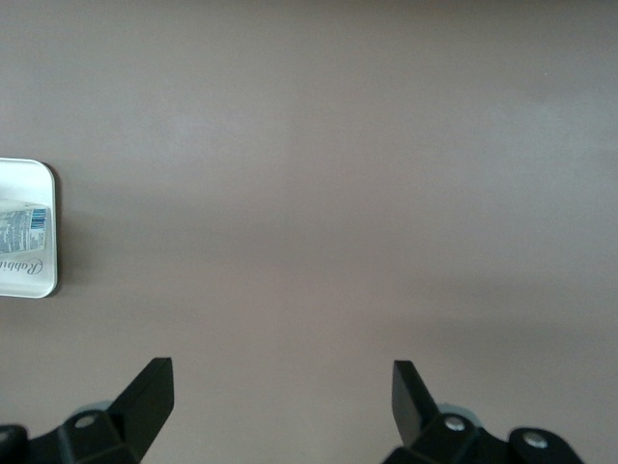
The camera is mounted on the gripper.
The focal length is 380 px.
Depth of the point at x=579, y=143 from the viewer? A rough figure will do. 53 centimeters
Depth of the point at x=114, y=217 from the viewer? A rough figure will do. 58 centimeters
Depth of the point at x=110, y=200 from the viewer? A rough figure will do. 58 centimeters
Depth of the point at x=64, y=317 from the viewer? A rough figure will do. 61 centimeters
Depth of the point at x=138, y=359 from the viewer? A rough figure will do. 61 centimeters
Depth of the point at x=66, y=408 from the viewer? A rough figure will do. 63 centimeters
